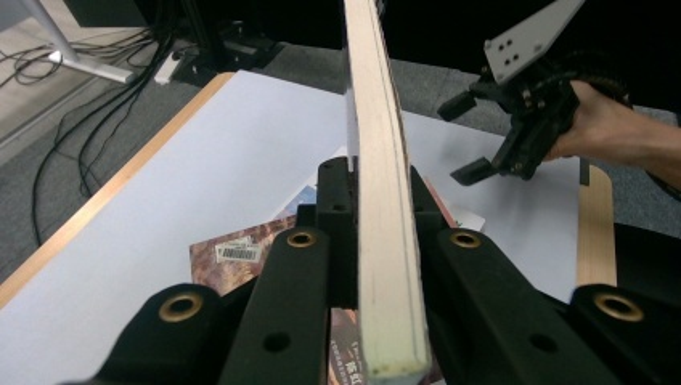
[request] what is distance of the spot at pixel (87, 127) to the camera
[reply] 145.2 centimetres
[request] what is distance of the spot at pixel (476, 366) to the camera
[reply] 5.7 centimetres
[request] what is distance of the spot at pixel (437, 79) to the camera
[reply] 161.7 centimetres
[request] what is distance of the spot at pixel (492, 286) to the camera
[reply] 6.1 centimetres
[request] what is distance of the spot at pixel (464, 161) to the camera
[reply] 43.3 centimetres
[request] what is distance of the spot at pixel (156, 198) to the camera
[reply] 41.1 centimetres
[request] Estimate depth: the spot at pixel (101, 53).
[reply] 176.5 centimetres
